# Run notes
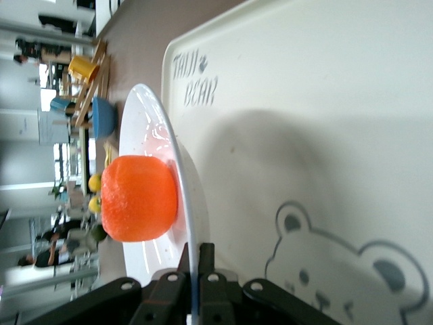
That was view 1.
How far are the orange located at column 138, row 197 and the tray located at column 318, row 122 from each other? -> approx 132 mm
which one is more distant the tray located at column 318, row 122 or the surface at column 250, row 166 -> I think the surface at column 250, row 166.
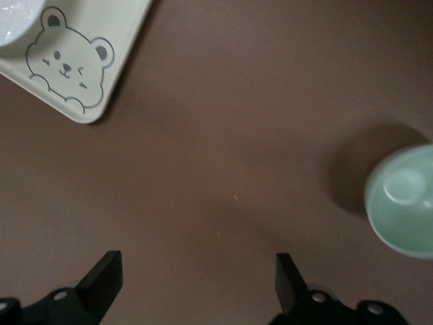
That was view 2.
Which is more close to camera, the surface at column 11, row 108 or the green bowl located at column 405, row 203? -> It's the green bowl located at column 405, row 203.
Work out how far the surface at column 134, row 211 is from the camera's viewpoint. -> About 374 mm from the camera.
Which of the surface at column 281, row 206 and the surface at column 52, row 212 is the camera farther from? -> That's the surface at column 52, row 212.
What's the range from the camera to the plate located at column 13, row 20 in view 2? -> Close to 320 mm.
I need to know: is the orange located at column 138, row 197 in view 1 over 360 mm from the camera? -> No
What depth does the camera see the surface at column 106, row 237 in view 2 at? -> 396 mm, roughly.
